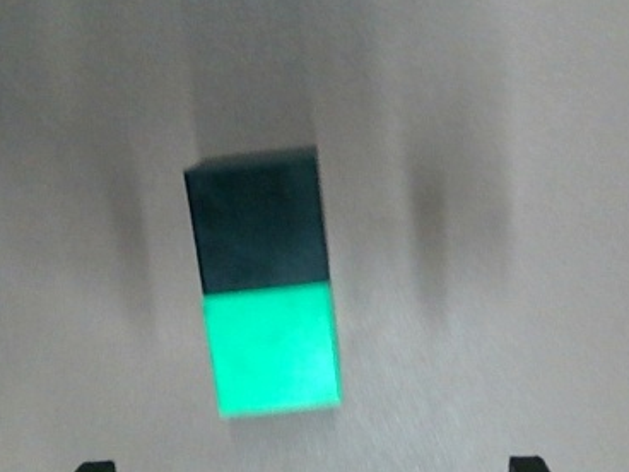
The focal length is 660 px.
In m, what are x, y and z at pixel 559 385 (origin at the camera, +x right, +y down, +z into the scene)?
(0.082, 0.050, 0.216)

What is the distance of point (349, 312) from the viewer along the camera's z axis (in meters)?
0.213

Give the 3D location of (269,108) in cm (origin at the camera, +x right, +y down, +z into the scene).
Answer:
(-1.4, -3.9, 20.3)

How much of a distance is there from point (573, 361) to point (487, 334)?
0.031 m

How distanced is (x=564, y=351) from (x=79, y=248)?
0.525 feet

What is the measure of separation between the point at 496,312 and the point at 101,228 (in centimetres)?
12.8

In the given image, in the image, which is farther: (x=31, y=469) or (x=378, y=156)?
(x=31, y=469)

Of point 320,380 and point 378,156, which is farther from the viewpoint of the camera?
point 378,156

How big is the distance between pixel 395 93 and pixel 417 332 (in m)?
0.077

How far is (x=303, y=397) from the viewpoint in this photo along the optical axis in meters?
0.175

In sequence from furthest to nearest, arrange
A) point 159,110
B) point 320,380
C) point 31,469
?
point 31,469
point 159,110
point 320,380

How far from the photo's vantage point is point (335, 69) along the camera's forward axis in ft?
0.656

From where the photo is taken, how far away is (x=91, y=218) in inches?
8.27

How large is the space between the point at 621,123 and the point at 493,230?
0.170 ft

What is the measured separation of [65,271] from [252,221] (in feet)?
0.255

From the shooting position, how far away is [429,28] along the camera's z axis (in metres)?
0.197

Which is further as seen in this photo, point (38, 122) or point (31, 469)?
point (31, 469)

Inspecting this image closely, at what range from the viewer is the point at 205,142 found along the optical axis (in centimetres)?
20.5

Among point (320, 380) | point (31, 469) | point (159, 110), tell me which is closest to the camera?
point (320, 380)

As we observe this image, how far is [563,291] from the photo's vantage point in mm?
210

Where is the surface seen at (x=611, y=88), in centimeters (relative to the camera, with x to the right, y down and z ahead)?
(9.2, -4.6, 19.9)

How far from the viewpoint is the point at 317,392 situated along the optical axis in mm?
175

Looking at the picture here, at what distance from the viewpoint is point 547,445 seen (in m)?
0.220
